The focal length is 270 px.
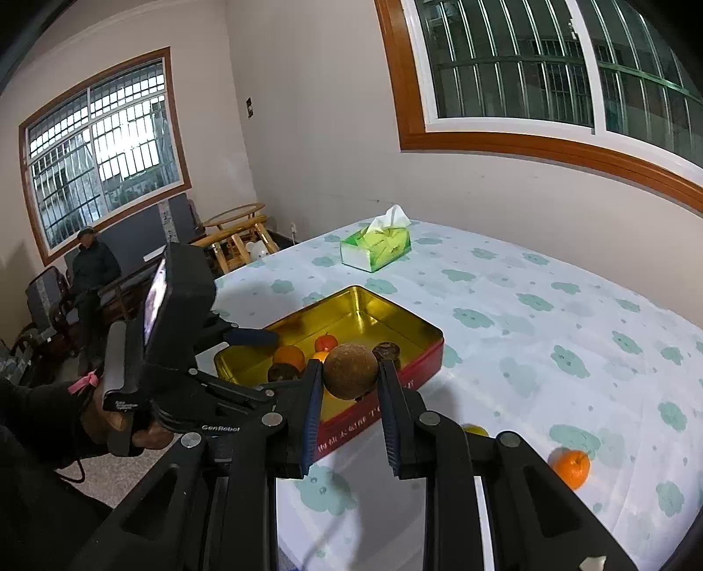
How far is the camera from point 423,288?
466 mm

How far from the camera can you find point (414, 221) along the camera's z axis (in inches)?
30.90

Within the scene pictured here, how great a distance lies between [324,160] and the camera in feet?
4.72

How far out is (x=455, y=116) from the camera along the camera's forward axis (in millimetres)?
859

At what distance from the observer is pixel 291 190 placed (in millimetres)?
1949

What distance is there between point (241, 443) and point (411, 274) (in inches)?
18.91

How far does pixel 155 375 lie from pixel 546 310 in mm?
493

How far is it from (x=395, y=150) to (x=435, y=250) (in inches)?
25.82

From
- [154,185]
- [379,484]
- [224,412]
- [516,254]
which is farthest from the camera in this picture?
[154,185]

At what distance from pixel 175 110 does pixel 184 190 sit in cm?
92.4

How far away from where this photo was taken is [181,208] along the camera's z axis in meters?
2.13

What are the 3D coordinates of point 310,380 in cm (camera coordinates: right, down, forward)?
(-1.6, 3.3, 10.5)

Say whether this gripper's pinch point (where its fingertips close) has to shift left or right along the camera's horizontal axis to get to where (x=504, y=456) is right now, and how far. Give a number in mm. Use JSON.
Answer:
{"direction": "right", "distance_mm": 43}

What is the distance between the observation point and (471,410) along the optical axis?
0.25 m

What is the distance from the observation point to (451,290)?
446 millimetres

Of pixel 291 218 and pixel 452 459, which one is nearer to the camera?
pixel 452 459

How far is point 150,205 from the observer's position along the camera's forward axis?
1.99 meters

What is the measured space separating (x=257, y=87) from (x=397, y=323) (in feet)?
7.96

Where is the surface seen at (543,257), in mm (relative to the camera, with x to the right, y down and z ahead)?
(444, -94, 500)

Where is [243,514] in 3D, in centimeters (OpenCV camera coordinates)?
(-2.4, 4.8, 4.2)

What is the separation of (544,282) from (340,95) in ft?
4.15

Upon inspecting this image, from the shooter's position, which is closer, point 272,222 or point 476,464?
point 476,464

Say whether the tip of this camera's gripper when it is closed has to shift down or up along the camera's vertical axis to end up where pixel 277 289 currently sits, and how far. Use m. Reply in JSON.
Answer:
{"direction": "up", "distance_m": 0.055}

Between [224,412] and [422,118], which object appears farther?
[422,118]

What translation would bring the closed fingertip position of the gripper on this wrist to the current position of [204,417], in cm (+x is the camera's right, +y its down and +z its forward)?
(-9.4, 3.9, 1.3)

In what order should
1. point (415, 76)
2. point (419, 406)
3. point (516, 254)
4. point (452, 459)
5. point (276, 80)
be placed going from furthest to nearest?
point (276, 80) > point (415, 76) > point (516, 254) > point (419, 406) > point (452, 459)

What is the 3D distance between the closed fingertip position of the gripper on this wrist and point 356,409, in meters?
0.12
